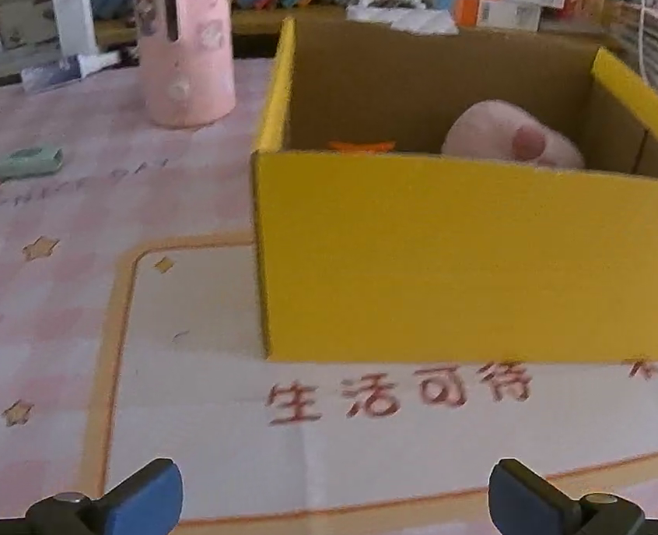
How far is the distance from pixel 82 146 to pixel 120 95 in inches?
4.58

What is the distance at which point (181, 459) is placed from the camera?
243mm

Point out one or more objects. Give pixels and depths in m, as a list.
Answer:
- pink plush toy [509, 140]: 0.345 m

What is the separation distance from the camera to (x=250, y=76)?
1.970 feet

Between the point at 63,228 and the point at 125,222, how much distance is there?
0.153 feet

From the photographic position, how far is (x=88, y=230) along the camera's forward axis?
37.6 centimetres

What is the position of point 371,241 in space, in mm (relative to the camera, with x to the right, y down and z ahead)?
(17, -11, 241)

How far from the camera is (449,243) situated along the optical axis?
0.793 feet

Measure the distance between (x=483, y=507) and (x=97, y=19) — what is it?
0.718 meters

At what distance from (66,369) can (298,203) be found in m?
0.155

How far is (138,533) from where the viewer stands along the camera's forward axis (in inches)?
4.05

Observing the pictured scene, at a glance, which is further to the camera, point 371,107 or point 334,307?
point 371,107

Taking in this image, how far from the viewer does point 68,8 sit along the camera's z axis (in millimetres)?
586

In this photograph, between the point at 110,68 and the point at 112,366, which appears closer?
the point at 112,366

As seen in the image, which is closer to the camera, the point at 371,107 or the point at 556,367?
the point at 556,367

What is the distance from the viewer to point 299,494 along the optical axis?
23.2 centimetres

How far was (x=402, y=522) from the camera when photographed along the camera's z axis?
0.729ft

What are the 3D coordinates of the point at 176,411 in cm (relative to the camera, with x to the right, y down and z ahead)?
(-7.3, 6.7, 26.4)
